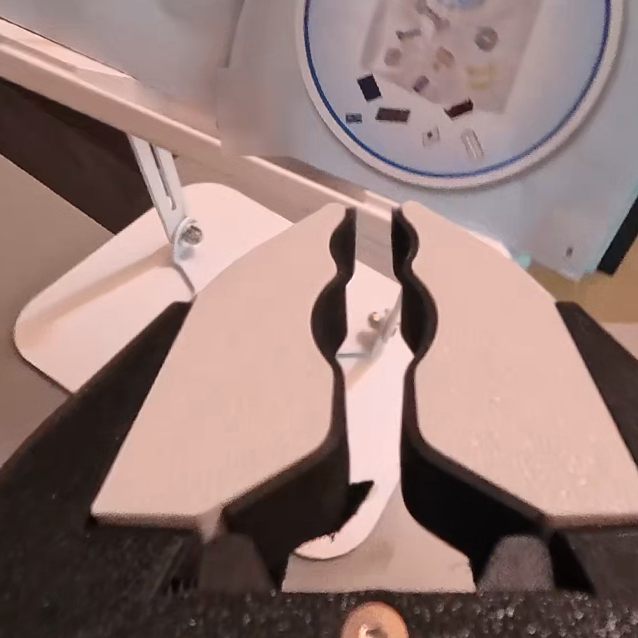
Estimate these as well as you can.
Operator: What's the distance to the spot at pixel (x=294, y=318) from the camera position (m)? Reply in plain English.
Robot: Around 0.093 metres.
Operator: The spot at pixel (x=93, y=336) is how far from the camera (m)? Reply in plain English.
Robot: 0.333 metres, roughly.
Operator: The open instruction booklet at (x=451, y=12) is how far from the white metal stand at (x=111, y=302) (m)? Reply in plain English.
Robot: Somewhere around 0.269 metres.
